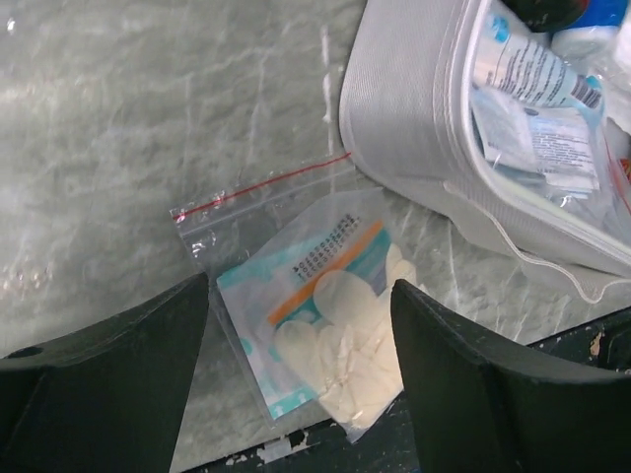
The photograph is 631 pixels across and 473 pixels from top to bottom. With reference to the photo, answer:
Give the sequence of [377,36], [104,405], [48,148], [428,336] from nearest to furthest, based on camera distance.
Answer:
[104,405]
[428,336]
[48,148]
[377,36]

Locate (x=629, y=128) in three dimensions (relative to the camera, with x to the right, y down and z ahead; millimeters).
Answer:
(206, -72, 249)

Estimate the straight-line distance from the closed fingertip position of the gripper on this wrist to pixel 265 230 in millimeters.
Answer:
48

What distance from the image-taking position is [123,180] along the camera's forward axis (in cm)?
15.9

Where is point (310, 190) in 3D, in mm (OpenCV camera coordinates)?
(-2, -24, 194)

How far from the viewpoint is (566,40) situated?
20.5 cm

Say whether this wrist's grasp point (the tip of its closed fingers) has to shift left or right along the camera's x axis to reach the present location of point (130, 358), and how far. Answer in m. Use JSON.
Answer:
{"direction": "left", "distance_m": 0.036}

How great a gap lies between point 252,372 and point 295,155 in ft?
0.372

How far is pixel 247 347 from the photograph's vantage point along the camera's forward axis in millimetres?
196

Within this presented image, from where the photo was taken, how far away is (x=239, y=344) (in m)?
0.194

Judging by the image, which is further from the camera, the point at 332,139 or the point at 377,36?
the point at 332,139

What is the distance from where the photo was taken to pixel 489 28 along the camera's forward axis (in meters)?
0.185

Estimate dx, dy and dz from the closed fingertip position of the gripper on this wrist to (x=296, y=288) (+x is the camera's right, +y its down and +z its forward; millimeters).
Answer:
(-3, 7, 47)

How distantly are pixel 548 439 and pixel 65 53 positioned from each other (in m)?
0.184

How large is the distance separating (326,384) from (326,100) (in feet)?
0.496

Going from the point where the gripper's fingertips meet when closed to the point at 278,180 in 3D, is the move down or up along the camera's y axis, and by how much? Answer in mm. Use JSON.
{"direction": "up", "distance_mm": 46}

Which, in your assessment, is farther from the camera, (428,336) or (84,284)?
(84,284)

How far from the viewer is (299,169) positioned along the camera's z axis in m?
0.191

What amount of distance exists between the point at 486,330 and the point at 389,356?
0.466 ft

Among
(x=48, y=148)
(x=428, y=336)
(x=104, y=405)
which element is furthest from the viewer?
(x=48, y=148)

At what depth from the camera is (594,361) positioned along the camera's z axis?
335 mm

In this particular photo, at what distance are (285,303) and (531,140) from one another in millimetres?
149

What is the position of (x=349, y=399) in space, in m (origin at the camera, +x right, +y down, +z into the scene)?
(0.020, 0.090, 0.216)

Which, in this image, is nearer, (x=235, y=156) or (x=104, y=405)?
(x=104, y=405)

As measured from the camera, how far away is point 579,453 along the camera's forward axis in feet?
0.161

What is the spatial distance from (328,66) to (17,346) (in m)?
0.183

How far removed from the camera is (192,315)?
0.130 meters
